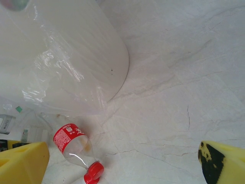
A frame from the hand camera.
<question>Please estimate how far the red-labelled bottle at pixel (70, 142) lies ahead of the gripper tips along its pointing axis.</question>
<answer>17.0 centimeters along the approach axis.</answer>
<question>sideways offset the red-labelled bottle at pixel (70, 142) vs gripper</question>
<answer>Probably 10.8 centimeters to the left.</answer>
